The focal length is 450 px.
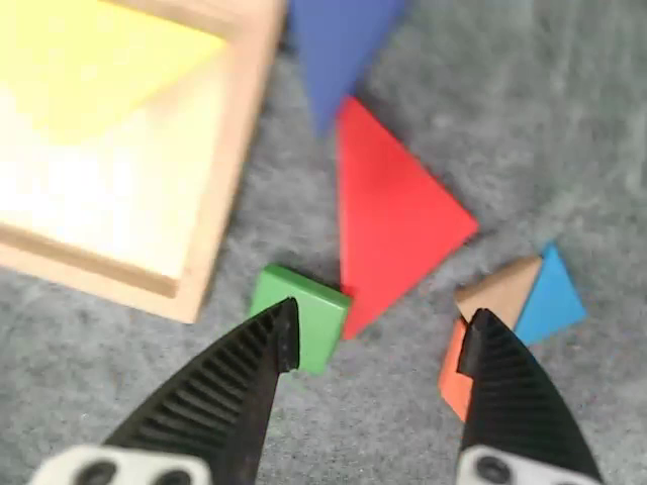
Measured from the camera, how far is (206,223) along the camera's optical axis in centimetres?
16.0

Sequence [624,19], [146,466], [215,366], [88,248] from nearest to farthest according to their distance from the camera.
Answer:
[146,466], [215,366], [624,19], [88,248]

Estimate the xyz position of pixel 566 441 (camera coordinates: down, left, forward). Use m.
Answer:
(0.035, -0.041, 0.080)

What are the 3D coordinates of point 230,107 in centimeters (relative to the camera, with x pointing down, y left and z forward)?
(-4.2, 3.2, 14.2)

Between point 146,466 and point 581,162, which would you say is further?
point 581,162

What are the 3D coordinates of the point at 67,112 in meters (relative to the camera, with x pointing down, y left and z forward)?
(-0.042, 0.086, 0.148)

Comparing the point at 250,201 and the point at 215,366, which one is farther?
the point at 250,201

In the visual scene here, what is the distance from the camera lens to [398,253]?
0.546 ft

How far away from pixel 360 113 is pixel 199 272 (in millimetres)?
81

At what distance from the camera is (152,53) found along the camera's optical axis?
139 mm

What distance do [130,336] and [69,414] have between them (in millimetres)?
57

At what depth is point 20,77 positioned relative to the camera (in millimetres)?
143

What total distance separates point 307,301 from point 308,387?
51 mm

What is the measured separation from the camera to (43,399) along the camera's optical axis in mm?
208

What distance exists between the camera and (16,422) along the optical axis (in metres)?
0.215

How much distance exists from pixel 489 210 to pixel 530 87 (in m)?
0.043

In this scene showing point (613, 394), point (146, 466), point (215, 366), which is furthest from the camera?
point (613, 394)

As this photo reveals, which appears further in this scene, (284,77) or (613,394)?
(613,394)

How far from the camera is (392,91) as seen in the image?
0.149 metres

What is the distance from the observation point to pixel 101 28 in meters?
0.134

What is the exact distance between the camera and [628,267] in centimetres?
17.3

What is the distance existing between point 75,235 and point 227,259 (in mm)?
57

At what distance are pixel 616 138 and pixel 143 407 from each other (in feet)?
0.527
